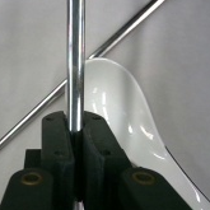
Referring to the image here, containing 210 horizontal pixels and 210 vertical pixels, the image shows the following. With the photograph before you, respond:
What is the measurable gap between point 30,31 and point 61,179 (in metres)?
0.145

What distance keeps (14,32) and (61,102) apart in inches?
2.47

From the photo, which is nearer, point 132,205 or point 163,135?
point 132,205

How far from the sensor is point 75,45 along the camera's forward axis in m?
0.090

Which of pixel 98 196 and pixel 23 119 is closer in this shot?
pixel 98 196

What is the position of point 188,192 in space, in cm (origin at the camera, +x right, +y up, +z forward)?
(4.3, -4.7, 15.7)

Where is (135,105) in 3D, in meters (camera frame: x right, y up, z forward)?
(0.017, 0.000, 0.168)

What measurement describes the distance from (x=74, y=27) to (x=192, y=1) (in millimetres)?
138

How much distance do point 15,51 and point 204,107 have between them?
0.417 ft

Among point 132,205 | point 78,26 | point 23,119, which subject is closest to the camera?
point 132,205

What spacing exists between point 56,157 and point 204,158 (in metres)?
0.123

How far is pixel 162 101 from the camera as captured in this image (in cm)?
18.3

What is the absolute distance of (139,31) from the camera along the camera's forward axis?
195 millimetres

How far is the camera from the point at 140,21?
19.7cm

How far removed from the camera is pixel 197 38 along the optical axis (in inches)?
7.69

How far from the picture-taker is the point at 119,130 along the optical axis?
0.540 ft

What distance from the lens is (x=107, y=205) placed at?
0.247ft

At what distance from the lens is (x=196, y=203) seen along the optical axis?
155 mm

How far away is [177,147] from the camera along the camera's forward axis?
0.578 feet

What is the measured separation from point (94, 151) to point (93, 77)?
9.0cm

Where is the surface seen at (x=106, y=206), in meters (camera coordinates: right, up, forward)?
(0.000, -0.028, 0.075)

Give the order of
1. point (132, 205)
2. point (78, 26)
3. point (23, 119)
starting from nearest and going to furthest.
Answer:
point (132, 205) < point (78, 26) < point (23, 119)
